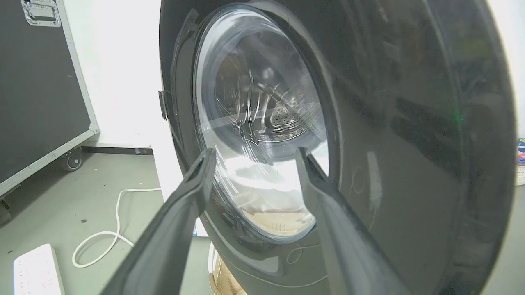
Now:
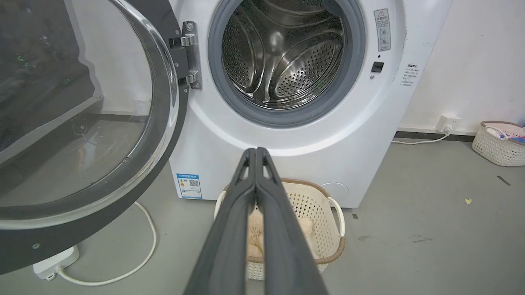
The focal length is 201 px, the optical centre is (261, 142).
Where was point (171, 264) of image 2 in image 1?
out of view
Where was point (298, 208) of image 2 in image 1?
hidden
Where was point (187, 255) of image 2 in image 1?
out of view
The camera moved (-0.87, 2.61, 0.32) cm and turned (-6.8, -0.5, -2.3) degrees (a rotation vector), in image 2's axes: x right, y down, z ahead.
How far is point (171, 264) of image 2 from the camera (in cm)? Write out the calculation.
Same point in image 1: out of view, so can't triangulate
Depth by eye ~ 52.3 cm
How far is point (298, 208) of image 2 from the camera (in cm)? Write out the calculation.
Same point in image 1: hidden, so can't triangulate
Depth by eye ~ 61.9 cm
